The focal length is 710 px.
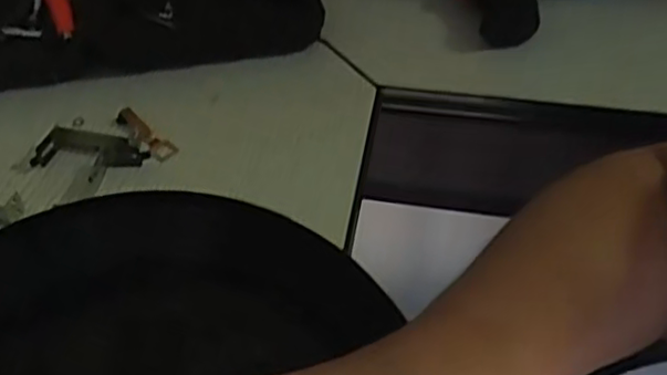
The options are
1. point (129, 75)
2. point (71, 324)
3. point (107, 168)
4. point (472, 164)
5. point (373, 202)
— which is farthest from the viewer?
point (373, 202)

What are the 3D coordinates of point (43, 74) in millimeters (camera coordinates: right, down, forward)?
(-206, -80, 485)

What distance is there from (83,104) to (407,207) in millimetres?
288

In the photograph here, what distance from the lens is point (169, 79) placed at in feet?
1.59

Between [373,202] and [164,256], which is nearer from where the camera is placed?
[164,256]

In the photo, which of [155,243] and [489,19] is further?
[489,19]

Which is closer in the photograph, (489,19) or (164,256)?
(164,256)

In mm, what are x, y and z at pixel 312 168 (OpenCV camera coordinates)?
(-14, -12, 458)

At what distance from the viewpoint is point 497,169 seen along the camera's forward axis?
1.802 ft

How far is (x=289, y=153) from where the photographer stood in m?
0.46

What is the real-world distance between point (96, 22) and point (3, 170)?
0.438 feet

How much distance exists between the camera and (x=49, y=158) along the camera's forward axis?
43.8cm

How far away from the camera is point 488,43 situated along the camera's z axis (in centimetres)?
50.0

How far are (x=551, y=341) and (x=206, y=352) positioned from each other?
0.17m

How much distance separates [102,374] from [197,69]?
23.6cm

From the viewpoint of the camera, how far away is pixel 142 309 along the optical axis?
0.35 meters

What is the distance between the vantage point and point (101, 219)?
0.35m

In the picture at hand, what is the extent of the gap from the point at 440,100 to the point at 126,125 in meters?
0.21

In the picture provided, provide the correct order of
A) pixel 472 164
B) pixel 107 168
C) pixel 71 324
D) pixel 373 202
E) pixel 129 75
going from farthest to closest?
pixel 373 202, pixel 472 164, pixel 129 75, pixel 107 168, pixel 71 324

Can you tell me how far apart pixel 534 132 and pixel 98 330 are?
317 millimetres

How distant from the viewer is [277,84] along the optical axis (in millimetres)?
481

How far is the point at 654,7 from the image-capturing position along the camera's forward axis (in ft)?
1.90

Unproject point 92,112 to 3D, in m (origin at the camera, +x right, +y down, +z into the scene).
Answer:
(-0.163, -0.051, 0.464)
